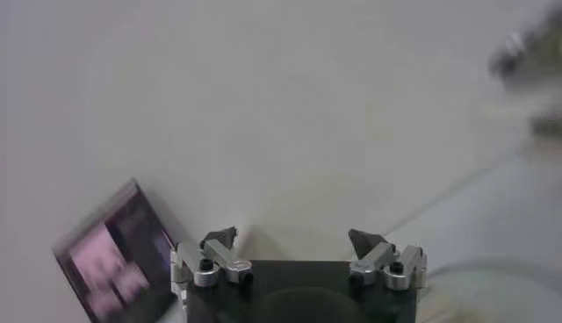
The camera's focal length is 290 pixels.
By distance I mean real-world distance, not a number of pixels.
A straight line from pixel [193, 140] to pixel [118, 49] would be eleven inches long.
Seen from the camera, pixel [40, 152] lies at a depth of thirty inches.
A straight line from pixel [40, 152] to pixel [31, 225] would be nine inches long.
